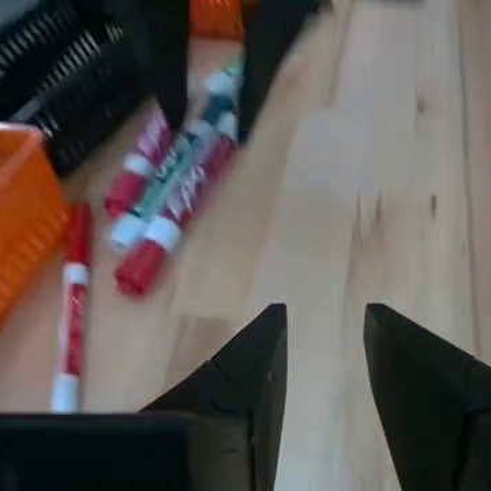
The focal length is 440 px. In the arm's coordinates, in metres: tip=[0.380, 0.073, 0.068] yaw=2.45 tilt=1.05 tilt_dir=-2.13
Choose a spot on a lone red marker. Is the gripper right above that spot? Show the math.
Lone red marker: at (68, 307)
Going straight down, the gripper lands at: (362, 422)
Offset right in the picture ≈ -0.132 m
Offset up in the picture ≈ 0.058 m
Picture right, in the arm's axes = (cos(yaw), sin(yaw)) = (cos(2.45), sin(2.45)) = (-0.770, 0.638)
Picture up, in the arm's axes = (-sin(yaw), cos(yaw)) = (-0.638, -0.770)
Move = offset right × picture right + offset up × picture up = -0.132 × (-0.770, 0.638) + 0.058 × (-0.638, -0.770) = (0.065, -0.129) m
Goal = tip + move = (0.380, 0.073) + (0.065, -0.129) = (0.445, -0.056) m
Length of the move = √(0.065² + (-0.129)²) = 0.144 m
Lined up (within 0.02 m)? 0.144 ≥ 0.02, so no
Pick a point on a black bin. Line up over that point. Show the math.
Black bin: at (41, 75)
Going straight down, the gripper lands at: (362, 422)
Offset right in the picture ≈ -0.214 m
Offset up in the picture ≈ 0.263 m
Picture right, in the arm's axes = (cos(yaw), sin(yaw)) = (cos(2.45), sin(2.45)) = (-0.770, 0.638)
Picture up, in the arm's axes = (-sin(yaw), cos(yaw)) = (-0.638, -0.770)
Move = offset right × picture right + offset up × picture up = -0.214 × (-0.770, 0.638) + 0.263 × (-0.638, -0.770) = (-0.003, -0.339) m
Goal = tip + move = (0.380, 0.073) + (-0.003, -0.339) = (0.377, -0.266) m
Length of the move = √((-0.003)² + (-0.339)²) = 0.339 m
Lined up before the move (within 0.02 m)? 0.339 ≥ 0.02, so no
